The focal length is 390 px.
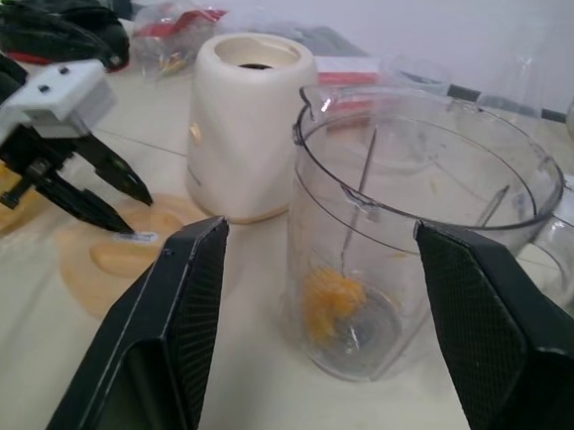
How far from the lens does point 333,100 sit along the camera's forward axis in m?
0.232

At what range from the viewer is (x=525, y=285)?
6.7cm

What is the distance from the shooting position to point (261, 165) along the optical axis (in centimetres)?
35.5

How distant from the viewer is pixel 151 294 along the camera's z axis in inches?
2.50

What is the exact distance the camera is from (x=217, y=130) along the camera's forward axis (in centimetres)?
33.1

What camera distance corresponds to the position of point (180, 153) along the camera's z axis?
0.467 metres

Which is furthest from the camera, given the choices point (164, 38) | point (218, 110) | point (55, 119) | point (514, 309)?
point (164, 38)

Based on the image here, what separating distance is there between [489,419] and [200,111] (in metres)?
0.309

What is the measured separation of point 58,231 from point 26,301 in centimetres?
7.7

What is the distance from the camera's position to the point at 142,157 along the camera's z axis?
0.452m

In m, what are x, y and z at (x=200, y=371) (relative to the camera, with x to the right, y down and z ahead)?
(-0.016, 0.029, 0.072)

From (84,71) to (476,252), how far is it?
9.37 inches

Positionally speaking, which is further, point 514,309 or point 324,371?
point 324,371

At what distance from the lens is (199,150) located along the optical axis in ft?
1.136

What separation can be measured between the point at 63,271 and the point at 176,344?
30.1 centimetres

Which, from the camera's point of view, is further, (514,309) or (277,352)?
(277,352)

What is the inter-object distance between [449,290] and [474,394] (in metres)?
0.020

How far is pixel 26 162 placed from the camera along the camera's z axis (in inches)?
10.27

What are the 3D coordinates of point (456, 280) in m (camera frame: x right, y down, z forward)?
(0.034, 0.013, 0.079)

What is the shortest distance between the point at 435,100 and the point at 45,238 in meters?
0.338

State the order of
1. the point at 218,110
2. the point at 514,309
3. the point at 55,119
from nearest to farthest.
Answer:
the point at 514,309 < the point at 55,119 < the point at 218,110

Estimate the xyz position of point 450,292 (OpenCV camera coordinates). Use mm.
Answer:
(34, 16, 81)
